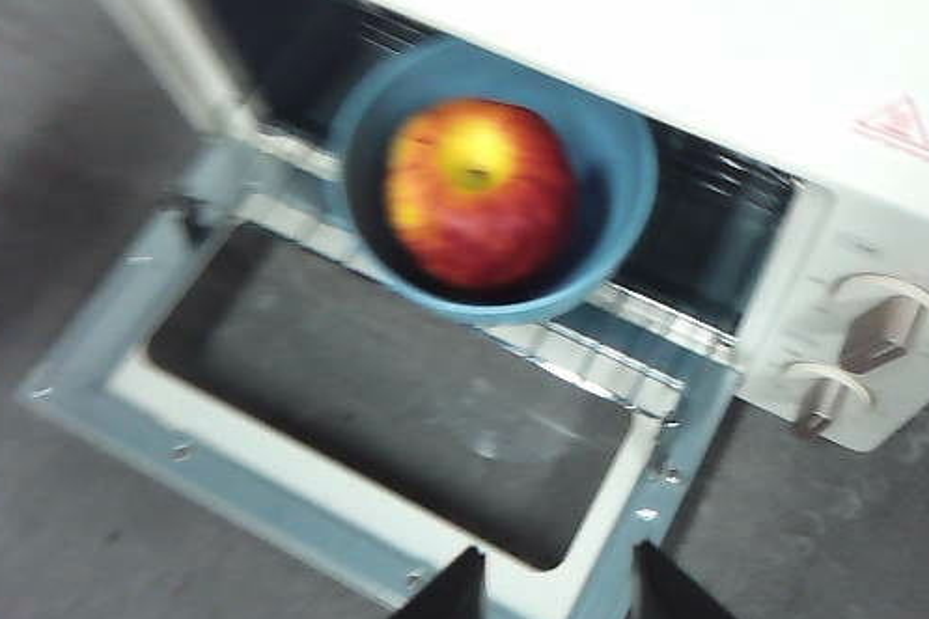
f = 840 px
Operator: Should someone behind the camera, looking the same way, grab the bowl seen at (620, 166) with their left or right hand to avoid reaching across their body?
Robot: right
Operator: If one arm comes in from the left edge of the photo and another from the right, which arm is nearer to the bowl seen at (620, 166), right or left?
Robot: right
